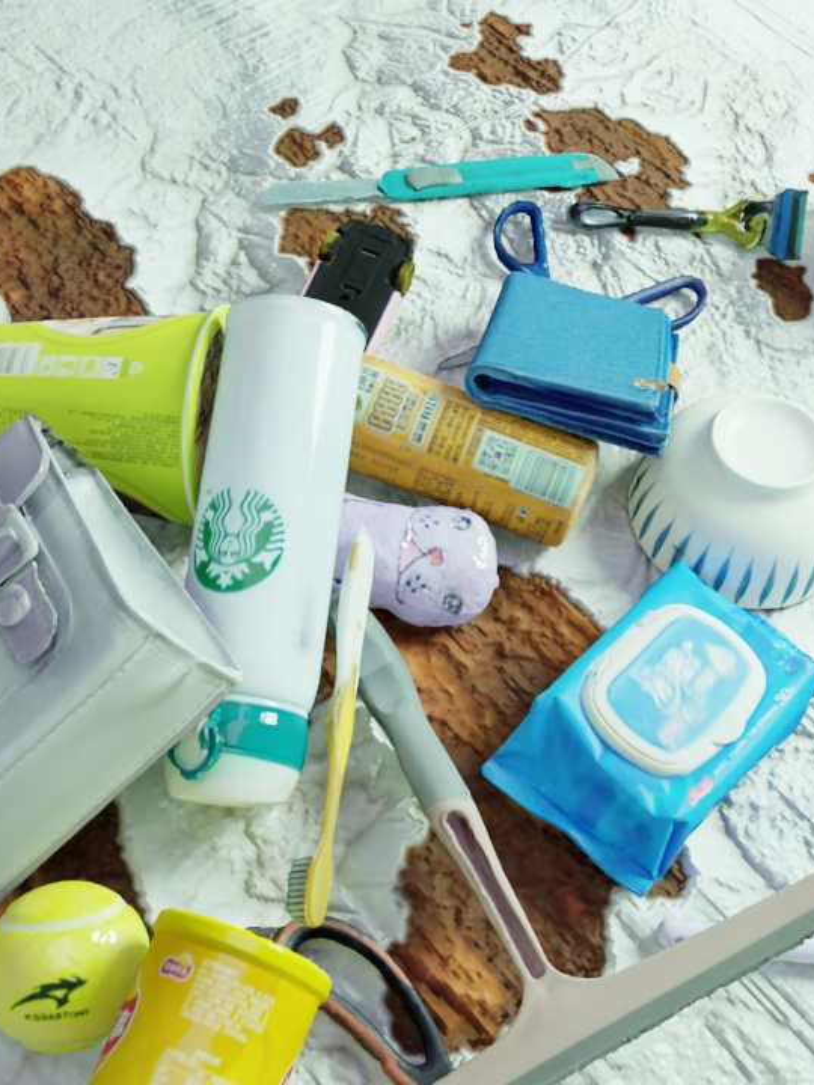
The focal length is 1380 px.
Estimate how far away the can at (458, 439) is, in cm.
69.6
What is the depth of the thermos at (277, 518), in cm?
61.4
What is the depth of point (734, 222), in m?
0.823
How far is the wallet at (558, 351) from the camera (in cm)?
71.8
